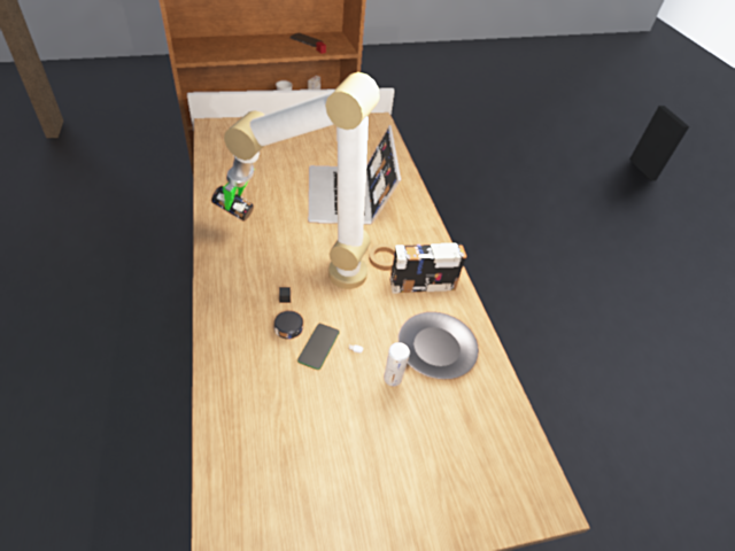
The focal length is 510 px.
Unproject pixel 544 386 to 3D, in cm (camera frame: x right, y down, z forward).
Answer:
(78.7, 49.2, 224.4)

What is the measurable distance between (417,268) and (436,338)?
0.219 metres

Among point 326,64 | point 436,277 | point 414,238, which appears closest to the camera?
point 436,277

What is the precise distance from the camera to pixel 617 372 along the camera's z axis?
233.1 cm

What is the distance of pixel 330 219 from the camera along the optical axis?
1809 mm

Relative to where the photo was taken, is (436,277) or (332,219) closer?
(436,277)

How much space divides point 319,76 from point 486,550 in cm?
228.0

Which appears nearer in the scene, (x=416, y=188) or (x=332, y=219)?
(x=332, y=219)

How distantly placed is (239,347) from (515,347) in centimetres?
142.8

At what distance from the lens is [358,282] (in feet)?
5.238

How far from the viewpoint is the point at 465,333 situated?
1512 millimetres

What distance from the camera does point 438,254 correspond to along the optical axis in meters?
1.530

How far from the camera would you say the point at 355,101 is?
45.45 inches

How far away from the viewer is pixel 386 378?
136.7 cm

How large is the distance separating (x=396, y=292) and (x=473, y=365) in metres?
0.341

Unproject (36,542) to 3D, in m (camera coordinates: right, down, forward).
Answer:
(-1.082, 0.872, 1.652)

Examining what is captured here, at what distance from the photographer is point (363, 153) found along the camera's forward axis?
129.5 centimetres
